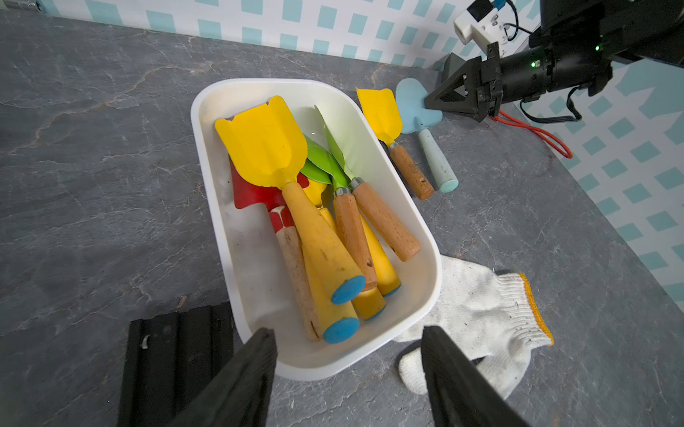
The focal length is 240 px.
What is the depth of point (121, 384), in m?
0.153
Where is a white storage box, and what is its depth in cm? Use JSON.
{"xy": [257, 282], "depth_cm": 20.7}
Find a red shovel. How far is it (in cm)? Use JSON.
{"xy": [250, 194], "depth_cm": 21.4}
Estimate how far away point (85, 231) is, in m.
0.185
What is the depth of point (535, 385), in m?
0.250
